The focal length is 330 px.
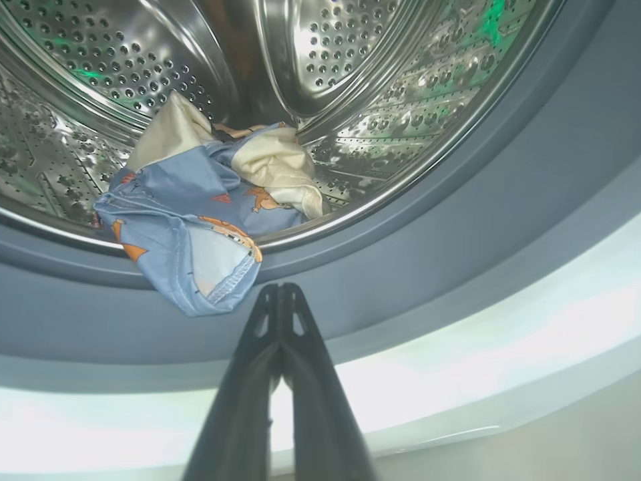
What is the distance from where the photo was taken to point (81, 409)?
15.9 centimetres

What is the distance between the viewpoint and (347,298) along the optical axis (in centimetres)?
16.6

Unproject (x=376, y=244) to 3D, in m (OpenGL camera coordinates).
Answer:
(0.030, -0.002, -0.181)

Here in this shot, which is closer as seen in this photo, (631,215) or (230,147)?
(631,215)

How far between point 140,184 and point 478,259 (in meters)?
0.227

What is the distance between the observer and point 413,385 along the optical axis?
0.209 metres

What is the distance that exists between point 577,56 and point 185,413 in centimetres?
25.0

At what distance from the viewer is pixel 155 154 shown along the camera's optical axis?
25.5cm

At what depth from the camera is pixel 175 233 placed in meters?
0.200

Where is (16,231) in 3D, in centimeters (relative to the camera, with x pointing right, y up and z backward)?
(-16.2, 0.5, -15.6)

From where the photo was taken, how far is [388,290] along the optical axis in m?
0.159

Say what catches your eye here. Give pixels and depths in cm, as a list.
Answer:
- gasket [464,221]: 15.3 cm
- drum [131,53]: 36.0 cm
- blue hem [206,284]: 18.1 cm

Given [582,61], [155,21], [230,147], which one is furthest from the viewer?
[155,21]

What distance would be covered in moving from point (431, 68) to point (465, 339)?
0.321 meters

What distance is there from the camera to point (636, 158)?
10.4cm

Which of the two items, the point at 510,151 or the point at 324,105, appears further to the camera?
the point at 324,105

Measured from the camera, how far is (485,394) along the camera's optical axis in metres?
0.205

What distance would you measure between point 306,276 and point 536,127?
0.408 feet
